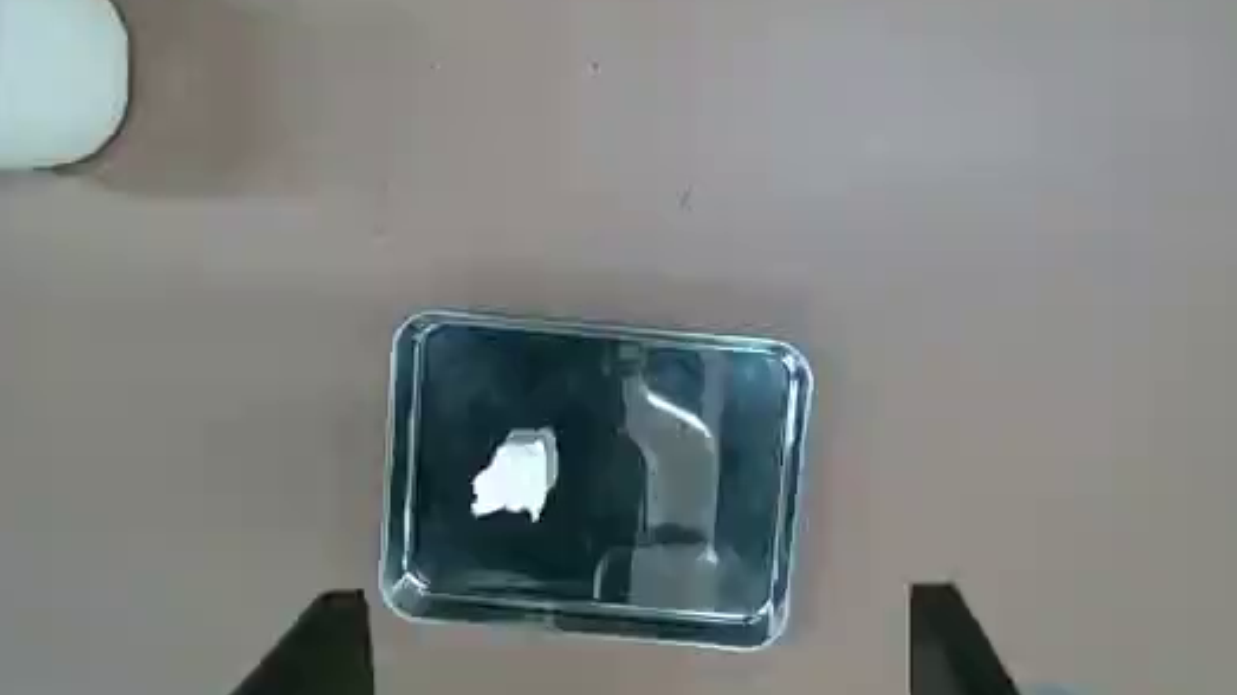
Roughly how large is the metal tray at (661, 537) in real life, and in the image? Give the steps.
Physical size: about 26.6 cm
Opposite edges: (388, 461), (798, 498)
Size in pixels = sqrt((798 - 388)^2 + (498 - 461)^2) = 412 px
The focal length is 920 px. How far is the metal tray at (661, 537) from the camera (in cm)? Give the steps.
Depth = focal length * physical size / size in pixels = 920 * 26.6 / 412 = 59.4 cm
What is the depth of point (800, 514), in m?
0.596
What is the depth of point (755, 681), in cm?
60.6
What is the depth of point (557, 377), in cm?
58.2
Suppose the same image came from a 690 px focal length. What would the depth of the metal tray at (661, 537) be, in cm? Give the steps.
Depth = focal length * physical size / size in pixels = 690 * 26.6 / 412 = 44.5 cm
